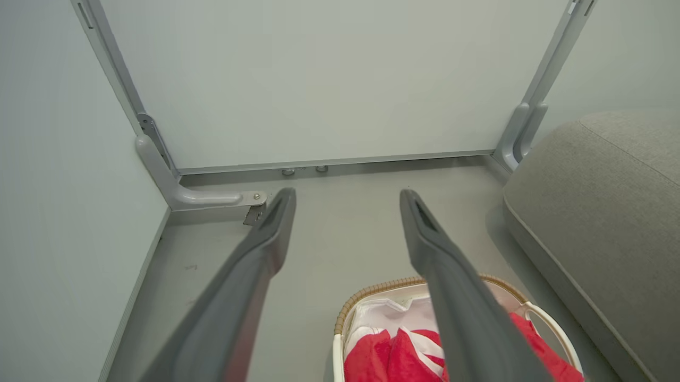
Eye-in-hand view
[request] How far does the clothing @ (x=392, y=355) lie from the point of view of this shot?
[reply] 0.343 m
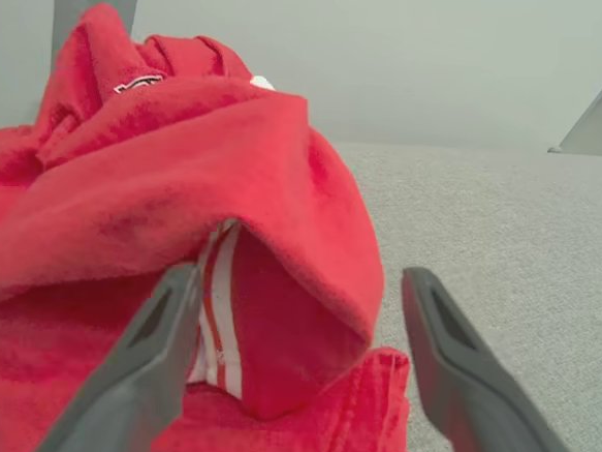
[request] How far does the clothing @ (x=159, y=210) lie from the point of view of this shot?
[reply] 0.130 m
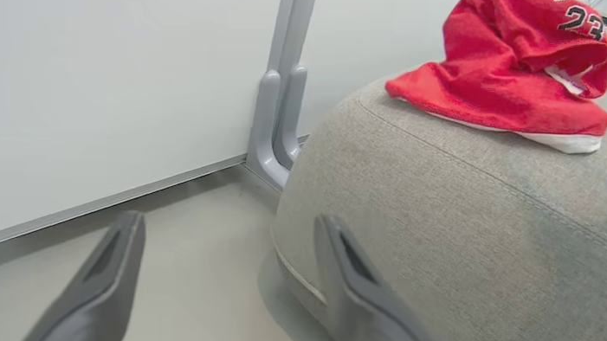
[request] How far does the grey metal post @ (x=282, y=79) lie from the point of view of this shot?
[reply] 0.746 m
